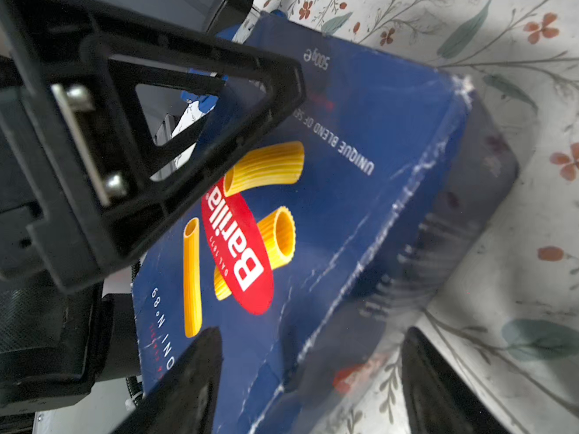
Gripper needs to face the wide Barilla rigatoni box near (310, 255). What's the shift across and up/down in cm? Reply in plain English.
Needs 0 cm right and 2 cm up to point at the wide Barilla rigatoni box.

In gripper-forward terms, how far away is the wide Barilla rigatoni box from the tips in cm? Reply in plain English.
Around 2 cm to go.

